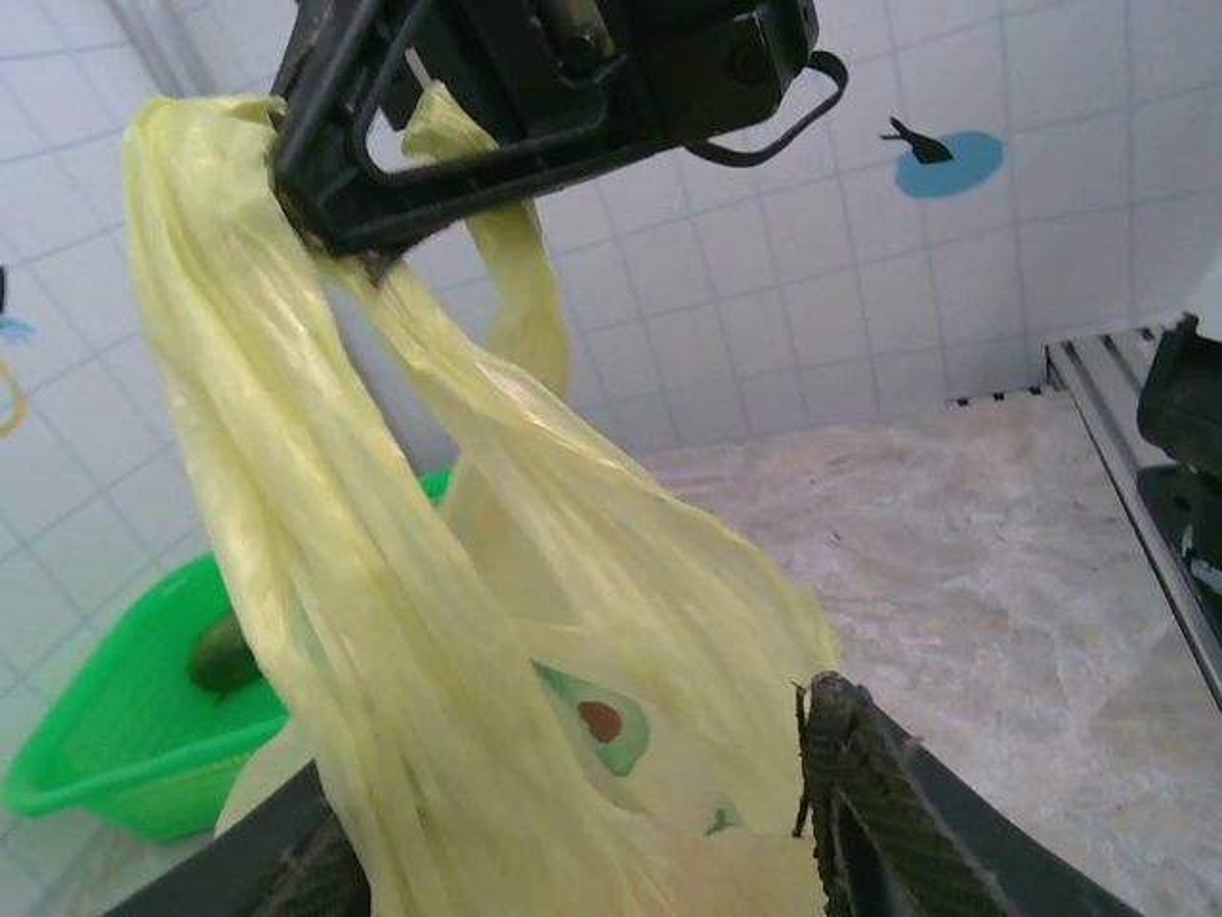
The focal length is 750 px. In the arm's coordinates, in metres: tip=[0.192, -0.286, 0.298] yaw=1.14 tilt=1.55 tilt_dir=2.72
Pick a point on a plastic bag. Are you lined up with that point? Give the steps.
Plastic bag: at (468, 707)
Where the gripper would land if lowered straight down: below the picture
Offset right in the picture ≈ -0.015 m
Offset up in the picture ≈ -0.005 m (measured in the arm's xy plane; from this camera angle, the point appears above the landing spot)
Picture right, in the arm's axes = (cos(yaw), sin(yaw)) = (cos(1.14), sin(1.14)) = (0.418, 0.909)
Picture up, in the arm's axes = (-sin(yaw), cos(yaw)) = (-0.909, 0.418)
Move = offset right × picture right + offset up × picture up = -0.015 × (0.418, 0.909) + (-0.005) × (-0.909, 0.418) = (-0.002, -0.016) m
New position = tip + move = (0.192, -0.286) + (-0.002, -0.016) = (0.190, -0.302) m
Length of the move = √((-0.002)² + (-0.016)²) = 0.016 m
Lined up (within 0.02 m)? 0.016 < 0.02, so yes
